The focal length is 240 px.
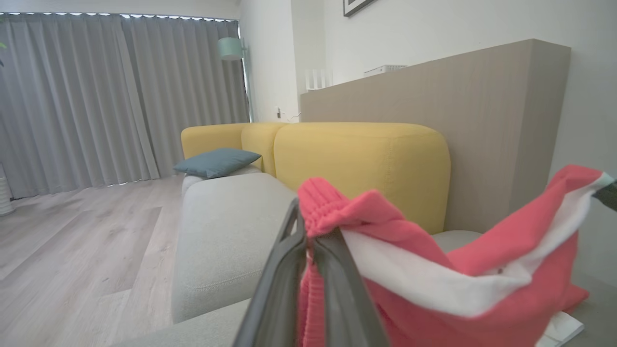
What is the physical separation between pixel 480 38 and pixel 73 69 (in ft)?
13.144

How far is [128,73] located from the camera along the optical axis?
2.916m

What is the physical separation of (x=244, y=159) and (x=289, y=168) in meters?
0.520

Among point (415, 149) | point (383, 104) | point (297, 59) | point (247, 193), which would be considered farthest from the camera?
point (297, 59)

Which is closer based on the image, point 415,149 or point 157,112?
point 415,149

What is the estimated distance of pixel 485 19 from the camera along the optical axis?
0.862 m

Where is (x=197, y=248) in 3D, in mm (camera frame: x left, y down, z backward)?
(340, 200, -719)

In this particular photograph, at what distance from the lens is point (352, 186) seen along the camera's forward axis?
0.838 m

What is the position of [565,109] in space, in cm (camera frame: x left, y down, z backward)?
(-76.1, -22.2, -65.5)

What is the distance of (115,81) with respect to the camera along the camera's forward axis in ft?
9.442

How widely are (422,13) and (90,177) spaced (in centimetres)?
393.2

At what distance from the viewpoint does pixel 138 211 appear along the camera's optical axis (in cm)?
207.5

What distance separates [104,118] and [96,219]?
1.677m

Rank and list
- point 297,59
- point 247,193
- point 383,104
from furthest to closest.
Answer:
point 297,59 → point 247,193 → point 383,104

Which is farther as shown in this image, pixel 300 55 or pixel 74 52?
pixel 74 52

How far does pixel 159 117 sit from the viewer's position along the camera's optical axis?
125.74 inches

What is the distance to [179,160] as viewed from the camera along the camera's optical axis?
337.5cm

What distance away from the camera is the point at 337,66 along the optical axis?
182.6 cm

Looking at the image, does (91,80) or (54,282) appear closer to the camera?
(54,282)

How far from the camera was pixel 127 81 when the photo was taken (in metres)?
2.929

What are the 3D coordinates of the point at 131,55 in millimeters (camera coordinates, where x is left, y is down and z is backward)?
(2257, -1646, -2902)

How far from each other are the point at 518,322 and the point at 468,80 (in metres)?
0.845

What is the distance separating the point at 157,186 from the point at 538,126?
336.7cm
